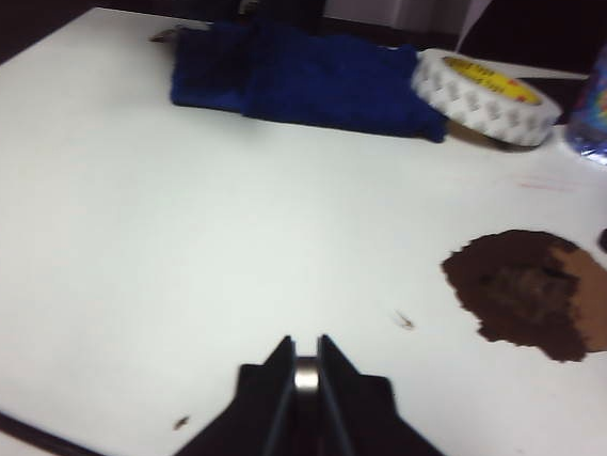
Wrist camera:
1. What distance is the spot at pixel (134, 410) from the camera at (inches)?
It's about 6.6 inches away.
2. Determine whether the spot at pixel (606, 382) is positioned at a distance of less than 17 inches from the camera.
Yep.
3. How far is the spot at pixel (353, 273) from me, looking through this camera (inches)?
Approximately 9.4 inches.
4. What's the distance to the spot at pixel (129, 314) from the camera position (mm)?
200 millimeters from the camera.
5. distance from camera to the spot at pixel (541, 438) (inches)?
Around 7.3 inches.
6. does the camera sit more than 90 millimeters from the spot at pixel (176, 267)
Yep.
